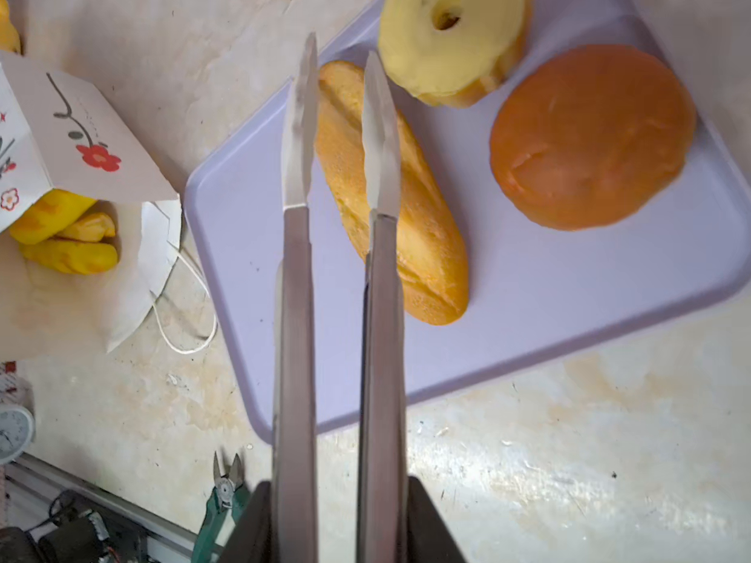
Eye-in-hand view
Question: Camera's view: is leftward or rightward the way to push the brown round bun at (593, 134) so it ends up touching the long loaf at (423, 247)?
Answer: Leftward

Question: Counting sideways only, which of the brown round bun at (593, 134) or the long loaf at (423, 247) sits farther from the right side of the frame?
Answer: The long loaf

